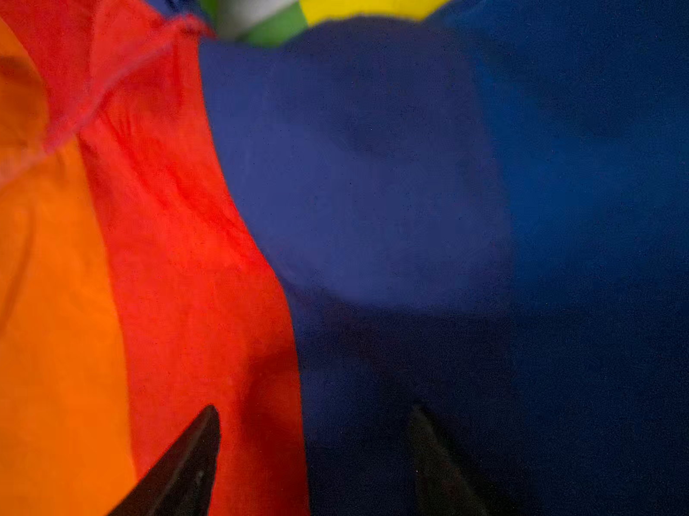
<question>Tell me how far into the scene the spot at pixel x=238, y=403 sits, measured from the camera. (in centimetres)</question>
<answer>~10.7 cm.</answer>
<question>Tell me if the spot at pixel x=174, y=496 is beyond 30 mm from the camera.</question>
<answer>Yes.</answer>
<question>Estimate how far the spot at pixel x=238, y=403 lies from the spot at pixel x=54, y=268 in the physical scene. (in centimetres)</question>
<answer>~9.2 cm.</answer>
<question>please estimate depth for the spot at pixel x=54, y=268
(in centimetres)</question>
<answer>~10.7 cm.</answer>
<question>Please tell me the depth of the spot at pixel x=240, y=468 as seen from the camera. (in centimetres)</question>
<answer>~10.3 cm.</answer>
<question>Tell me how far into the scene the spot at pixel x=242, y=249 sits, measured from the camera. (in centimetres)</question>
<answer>~10.6 cm.</answer>
